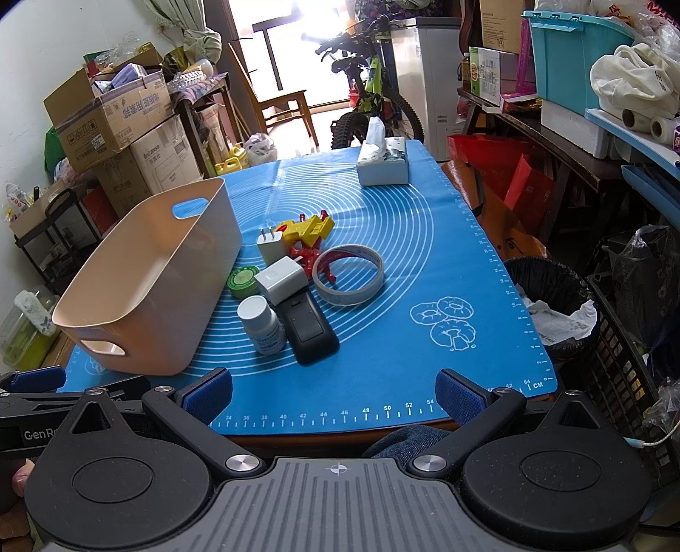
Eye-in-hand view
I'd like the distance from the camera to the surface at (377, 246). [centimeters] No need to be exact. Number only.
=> 44
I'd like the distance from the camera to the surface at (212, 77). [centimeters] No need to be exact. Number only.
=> 144
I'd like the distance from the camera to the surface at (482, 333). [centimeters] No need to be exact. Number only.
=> 31
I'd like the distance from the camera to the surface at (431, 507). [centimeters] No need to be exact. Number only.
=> 4
